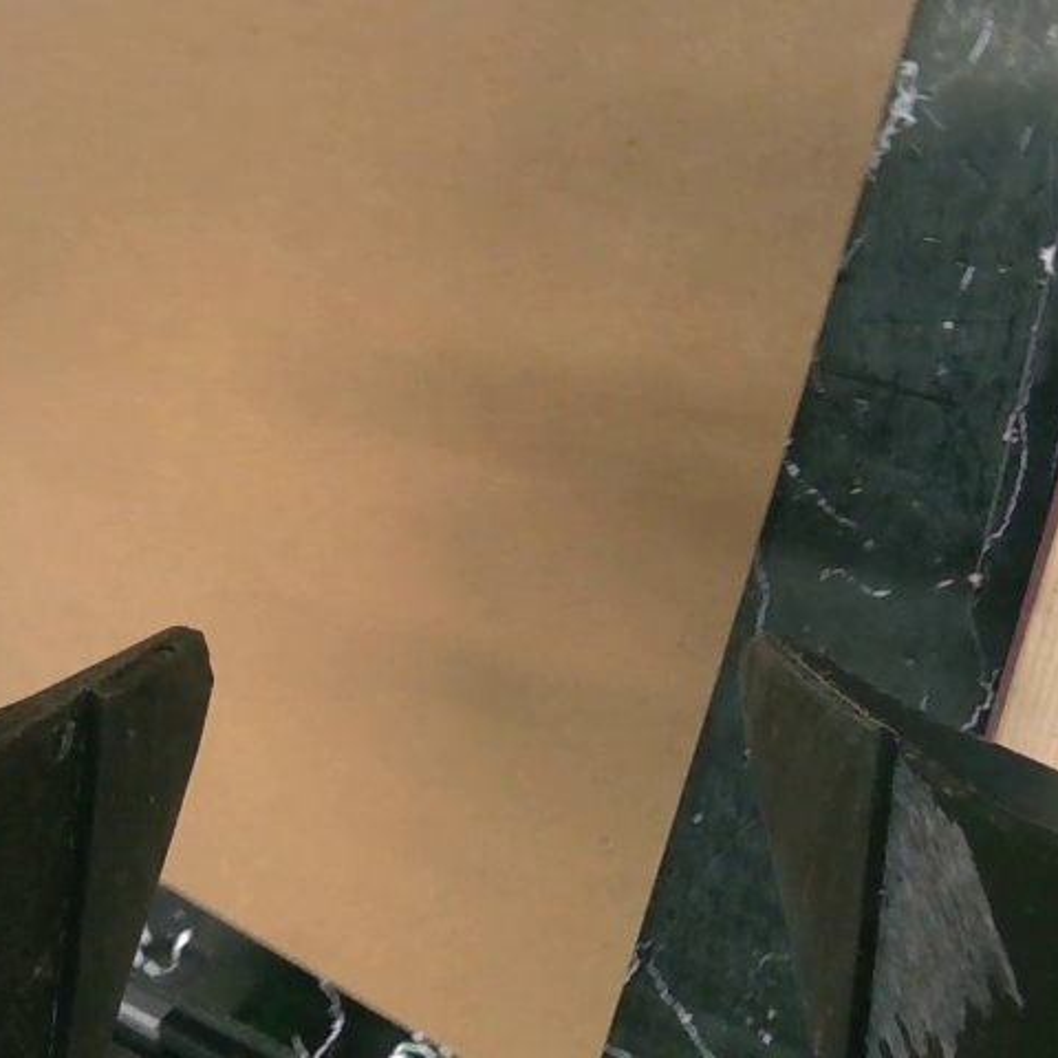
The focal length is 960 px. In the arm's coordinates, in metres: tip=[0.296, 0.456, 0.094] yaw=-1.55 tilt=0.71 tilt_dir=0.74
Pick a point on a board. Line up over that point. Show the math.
Board: pixel (336, 397)
Spot straight below the gripper: (639, 518)
Error right in the image ≈ -0.079 m
Error up in the image ≈ 0.019 m
Image right, in the arm's axes = (cos(yaw), sin(yaw)) = (cos(-1.55), sin(-1.55)) = (0.021, -1.000)
Image up, in the arm's axes = (-sin(yaw), cos(yaw)) = (1.000, 0.021)
Move = error right * image right + error up * image up = -0.079 * (0.021, -1.000) + 0.019 * (1.000, 0.021) = (0.017, 0.079) m
Goal = tip + move = (0.296, 0.456) + (0.017, 0.079) = (0.313, 0.535) m
Length of the move = sqrt(0.017^2 + 0.079^2) = 0.081 m
Lined up before moving (within 0.02 m)? 0.081 >= 0.02, so no
